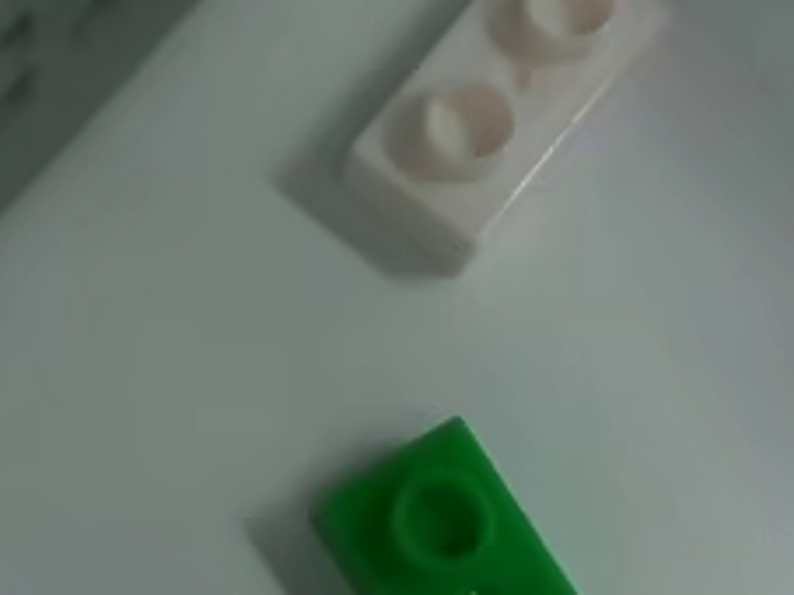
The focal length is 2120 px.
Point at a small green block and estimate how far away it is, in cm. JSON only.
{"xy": [463, 593], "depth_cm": 19.1}
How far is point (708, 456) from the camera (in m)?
0.204
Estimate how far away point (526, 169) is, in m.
0.200
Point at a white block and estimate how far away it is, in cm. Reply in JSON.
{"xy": [557, 26], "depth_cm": 20.1}
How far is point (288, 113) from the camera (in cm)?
20.9
